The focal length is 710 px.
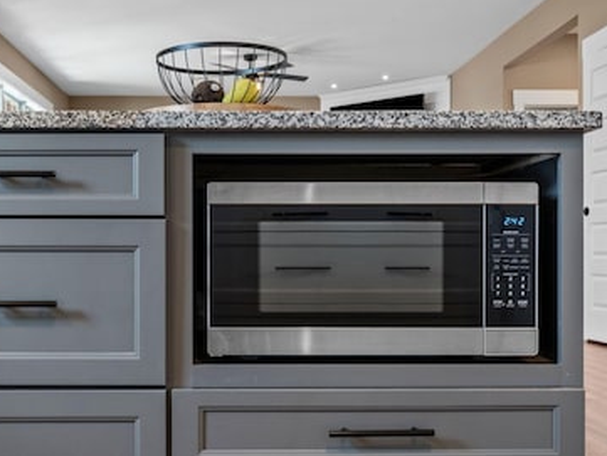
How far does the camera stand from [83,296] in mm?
1150

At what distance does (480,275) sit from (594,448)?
1.26m

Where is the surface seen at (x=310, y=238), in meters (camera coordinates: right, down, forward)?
(0.01, 0.02, 1.24)

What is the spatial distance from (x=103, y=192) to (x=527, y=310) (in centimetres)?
75

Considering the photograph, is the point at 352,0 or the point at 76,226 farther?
the point at 352,0

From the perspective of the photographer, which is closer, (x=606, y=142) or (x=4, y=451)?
(x=4, y=451)

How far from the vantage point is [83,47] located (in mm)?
6973

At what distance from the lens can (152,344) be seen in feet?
3.78

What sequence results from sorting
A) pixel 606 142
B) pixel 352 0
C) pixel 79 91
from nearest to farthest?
pixel 606 142 < pixel 352 0 < pixel 79 91

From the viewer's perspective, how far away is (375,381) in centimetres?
121

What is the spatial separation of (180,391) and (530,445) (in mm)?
598

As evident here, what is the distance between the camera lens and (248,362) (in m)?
1.21

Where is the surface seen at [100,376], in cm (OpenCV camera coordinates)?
(-34, 25, 114)

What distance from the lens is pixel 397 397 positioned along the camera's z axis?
1.20 meters

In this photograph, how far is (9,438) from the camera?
1127 mm

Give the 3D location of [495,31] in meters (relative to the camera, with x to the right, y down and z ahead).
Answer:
(1.76, -1.82, 6.81)

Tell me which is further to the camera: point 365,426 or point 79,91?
point 79,91

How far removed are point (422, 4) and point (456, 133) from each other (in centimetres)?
510

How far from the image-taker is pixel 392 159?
1.36 m

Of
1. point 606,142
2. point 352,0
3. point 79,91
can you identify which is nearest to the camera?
point 606,142

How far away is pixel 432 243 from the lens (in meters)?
1.26

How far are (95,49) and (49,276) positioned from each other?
21.0ft

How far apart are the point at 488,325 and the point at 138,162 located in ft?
2.17
